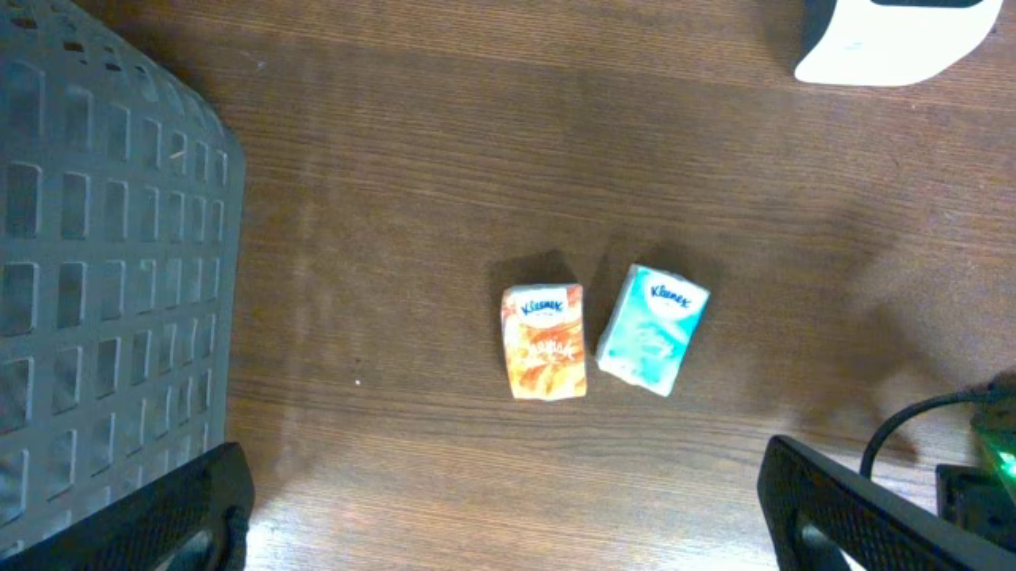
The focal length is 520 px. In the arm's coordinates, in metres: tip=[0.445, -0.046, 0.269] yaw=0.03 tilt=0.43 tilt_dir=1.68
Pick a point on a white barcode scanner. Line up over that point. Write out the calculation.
White barcode scanner: at (880, 42)
Where the gripper would land: (522, 328)
Offset right in the image ≈ 0.211 m
Offset up in the image ≈ 0.177 m
Image right, in the arm's axes = (cos(yaw), sin(yaw)) = (cos(0.03), sin(0.03)) = (1.000, 0.030)
Image up, in the arm's axes = (-sin(yaw), cos(yaw)) = (-0.030, 1.000)
Move = offset right × image right + offset up × image up = 0.211 × (1.000, 0.030) + 0.177 × (-0.030, 1.000) = (0.206, 0.183) m
New position = tip + move = (0.445, -0.046) + (0.206, 0.183) = (0.651, 0.137) m
Length of the move = √(0.206² + 0.183²) = 0.276 m
Already lined up (within 0.02 m)? 0.276 ≥ 0.02, so no
